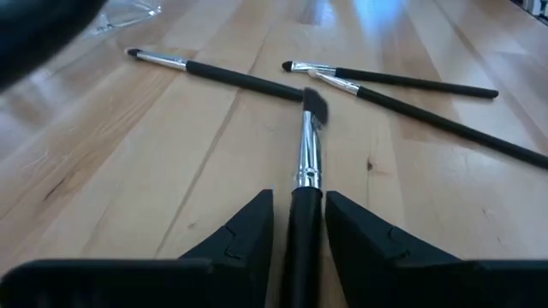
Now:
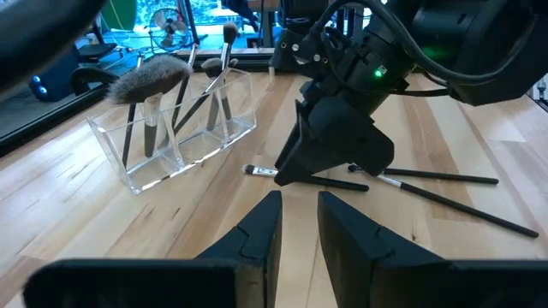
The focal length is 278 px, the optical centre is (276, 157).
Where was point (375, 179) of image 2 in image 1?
[320, 82]
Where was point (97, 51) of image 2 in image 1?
out of view
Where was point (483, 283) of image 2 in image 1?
on the gripper
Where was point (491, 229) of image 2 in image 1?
[489, 158]
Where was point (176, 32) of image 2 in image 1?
out of view
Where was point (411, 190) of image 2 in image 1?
[373, 99]
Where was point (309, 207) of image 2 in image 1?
[206, 114]
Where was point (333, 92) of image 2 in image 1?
moved
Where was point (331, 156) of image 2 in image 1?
moved
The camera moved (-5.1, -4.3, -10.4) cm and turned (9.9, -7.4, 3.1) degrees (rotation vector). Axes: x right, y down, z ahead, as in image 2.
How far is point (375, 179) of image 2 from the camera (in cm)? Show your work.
Same point in image 1: (320, 82)
Lens distortion: small
With the camera's turn undone = (320, 82) rotated by (-9.9, 7.4, -3.1) degrees = (353, 127)
Parallax in y = 127 - 179 = -52 px
Pixels from centre = 127 - 157 = -30 px
Depth = (focal length * move down - pixels from centre * move ahead) / parallax = (278 * (-4.3) - (-30) * (-10.4)) / (-52) = (-1195.4 - 312) / (-52) = -1507.4 / (-52) = 29.0 cm
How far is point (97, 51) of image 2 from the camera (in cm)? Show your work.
Same point in image 1: out of view, so can't triangulate
Estimated depth ~ 368.9 cm
